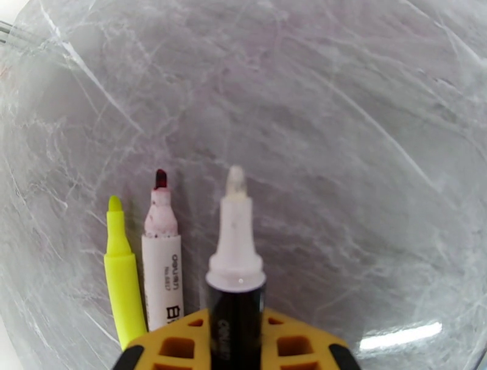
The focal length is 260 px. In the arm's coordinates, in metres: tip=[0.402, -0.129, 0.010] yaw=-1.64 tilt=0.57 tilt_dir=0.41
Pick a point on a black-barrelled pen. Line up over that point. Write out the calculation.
Black-barrelled pen: pixel (236, 261)
Going straight down, the gripper lands at: (246, 312)
Error right in the image ≈ 0.007 m (measured parallel to the ground, though from here the point appears left of the landing spot)
Error up in the image ≈ 0.032 m
Image right, in the arm's axes = (cos(yaw), sin(yaw)) = (cos(-1.64), sin(-1.64)) = (-0.069, -0.998)
Image up, in the arm's axes = (-sin(yaw), cos(yaw)) = (0.998, -0.069)
Move = error right · image right + error up · image up = 0.007 · (-0.069, -0.998) + 0.032 · (0.998, -0.069) = (0.031, -0.009) m
Goal = tip + move = (0.402, -0.129) + (0.031, -0.009) = (0.433, -0.138) m
Length of the move = √(0.031² + (-0.009)²) = 0.032 m
Lined up to begin with (within 0.02 m)? 0.032 ≥ 0.02, so no
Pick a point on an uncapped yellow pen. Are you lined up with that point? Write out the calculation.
Uncapped yellow pen: pixel (122, 273)
Going straight down, the gripper lands at: (246, 312)
Error right in the image ≈ -0.052 m
Error up in the image ≈ 0.013 m
Image right, in the arm's axes = (cos(yaw), sin(yaw)) = (cos(-1.64), sin(-1.64)) = (-0.069, -0.998)
Image up, in the arm's axes = (-sin(yaw), cos(yaw)) = (0.998, -0.069)
Move = error right · image right + error up · image up = -0.052 · (-0.069, -0.998) + 0.013 · (0.998, -0.069) = (0.017, 0.051) m
Goal = tip + move = (0.402, -0.129) + (0.017, 0.051) = (0.419, -0.078) m
Length of the move = √(0.017² + 0.051²) = 0.054 m
Lined up (within 0.02 m)? 0.054 ≥ 0.02, so no
